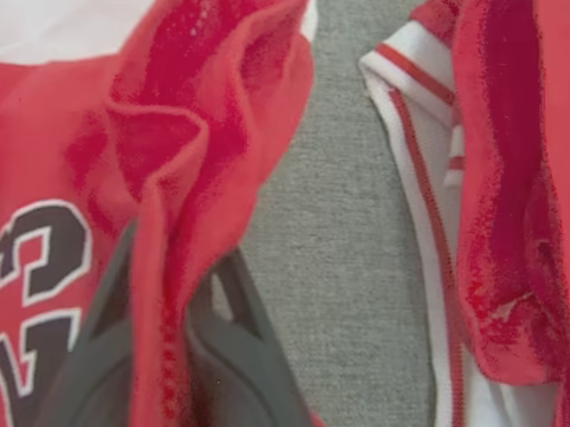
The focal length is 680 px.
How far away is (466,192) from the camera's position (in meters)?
0.165

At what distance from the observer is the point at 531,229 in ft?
0.530

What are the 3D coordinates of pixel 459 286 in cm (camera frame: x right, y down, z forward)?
(4.0, 1.7, 16.2)

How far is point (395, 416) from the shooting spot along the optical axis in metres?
0.169

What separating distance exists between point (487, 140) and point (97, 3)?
4.05 inches

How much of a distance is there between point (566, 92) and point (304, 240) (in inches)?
2.71

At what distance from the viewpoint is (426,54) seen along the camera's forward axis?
19.2cm

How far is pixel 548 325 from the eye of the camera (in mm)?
157

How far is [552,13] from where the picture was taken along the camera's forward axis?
0.163 metres

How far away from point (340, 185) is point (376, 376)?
1.99 inches

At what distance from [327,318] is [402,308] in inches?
0.83

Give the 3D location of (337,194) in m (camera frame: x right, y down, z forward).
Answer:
(0.014, -0.005, 0.184)

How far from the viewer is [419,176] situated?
0.622 feet

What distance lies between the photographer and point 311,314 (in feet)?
0.557

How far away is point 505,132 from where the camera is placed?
0.547 ft

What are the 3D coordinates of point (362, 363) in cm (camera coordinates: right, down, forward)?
(1.9, 3.7, 17.0)
